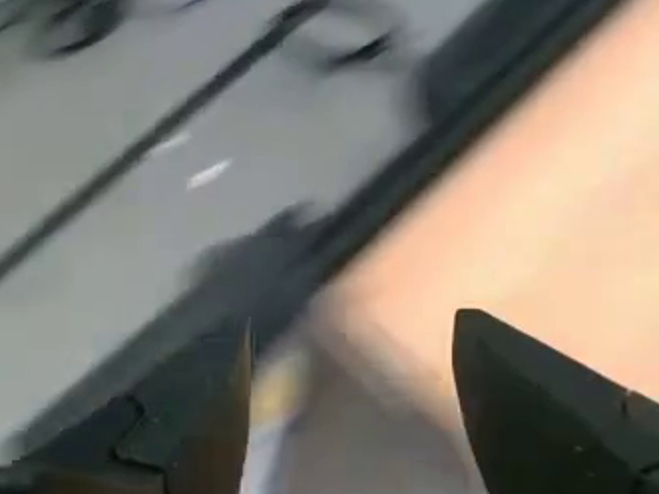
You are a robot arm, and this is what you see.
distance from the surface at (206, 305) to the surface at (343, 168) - 1.244 metres
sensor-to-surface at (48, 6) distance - 2.157 metres
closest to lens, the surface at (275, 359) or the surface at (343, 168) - The surface at (275, 359)
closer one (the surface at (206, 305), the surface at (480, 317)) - The surface at (480, 317)
